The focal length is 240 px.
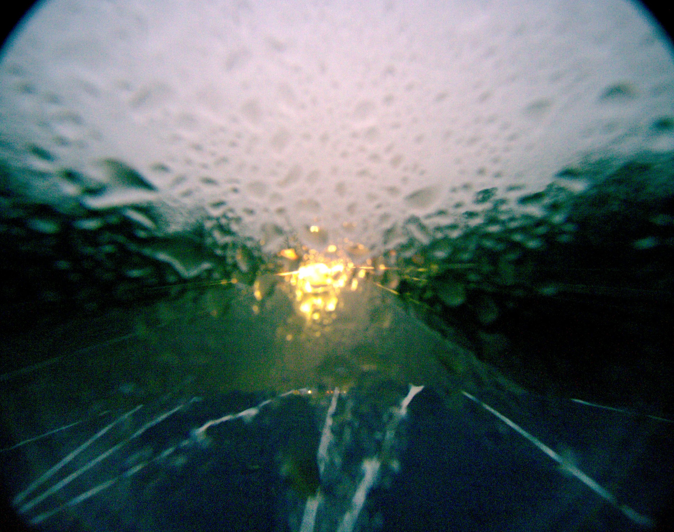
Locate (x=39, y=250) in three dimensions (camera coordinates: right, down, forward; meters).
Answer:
(-29.33, -1.79, 23.23)

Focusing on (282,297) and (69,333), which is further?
(282,297)

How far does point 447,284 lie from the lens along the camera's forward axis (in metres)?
9.55

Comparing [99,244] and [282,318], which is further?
[99,244]

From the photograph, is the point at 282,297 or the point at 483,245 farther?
the point at 483,245

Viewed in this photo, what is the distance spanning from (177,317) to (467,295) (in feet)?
32.6

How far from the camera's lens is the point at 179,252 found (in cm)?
4749

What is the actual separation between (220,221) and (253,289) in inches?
1762

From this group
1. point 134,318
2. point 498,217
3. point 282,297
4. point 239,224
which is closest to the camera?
point 134,318

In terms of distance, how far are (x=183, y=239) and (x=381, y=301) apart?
157 ft

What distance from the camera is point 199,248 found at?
147ft

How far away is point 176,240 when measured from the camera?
4609 cm

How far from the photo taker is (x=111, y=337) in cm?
636

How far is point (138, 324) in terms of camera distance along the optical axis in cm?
768

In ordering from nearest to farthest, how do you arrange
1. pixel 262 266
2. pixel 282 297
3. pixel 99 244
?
pixel 282 297, pixel 99 244, pixel 262 266

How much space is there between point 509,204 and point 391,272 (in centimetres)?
4733

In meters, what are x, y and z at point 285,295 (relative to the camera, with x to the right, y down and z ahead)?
(-3.19, 1.61, 14.19)

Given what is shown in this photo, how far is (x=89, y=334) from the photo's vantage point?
6.66 metres

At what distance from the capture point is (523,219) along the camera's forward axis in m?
49.0

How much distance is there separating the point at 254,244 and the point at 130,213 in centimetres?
5814

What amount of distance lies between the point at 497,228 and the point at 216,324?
2328 inches

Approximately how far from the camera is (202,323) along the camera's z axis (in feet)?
24.9

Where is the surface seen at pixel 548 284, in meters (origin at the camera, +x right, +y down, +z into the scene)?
(4.08, 0.31, 4.58)
